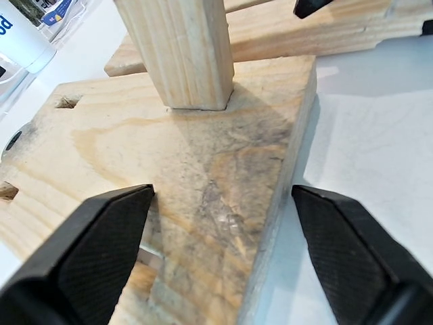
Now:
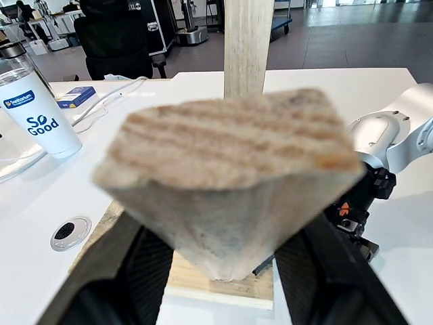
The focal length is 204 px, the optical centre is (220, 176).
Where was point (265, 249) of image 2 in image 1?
moved
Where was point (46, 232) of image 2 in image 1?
out of view
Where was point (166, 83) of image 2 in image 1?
out of view
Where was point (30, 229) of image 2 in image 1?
out of view
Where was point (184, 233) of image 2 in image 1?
moved
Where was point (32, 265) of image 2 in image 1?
out of view
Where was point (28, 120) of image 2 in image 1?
out of view
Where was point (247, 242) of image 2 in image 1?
moved
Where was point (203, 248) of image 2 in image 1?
moved
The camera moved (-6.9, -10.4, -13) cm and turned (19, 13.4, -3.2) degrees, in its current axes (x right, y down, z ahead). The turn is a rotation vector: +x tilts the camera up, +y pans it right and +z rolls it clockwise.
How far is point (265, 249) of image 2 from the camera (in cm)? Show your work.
In image 1: it moved, so can't triangulate
Depth ≈ 7.3 cm
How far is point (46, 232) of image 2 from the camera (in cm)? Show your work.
In image 1: out of view, so can't triangulate
Depth ≈ 29.6 cm
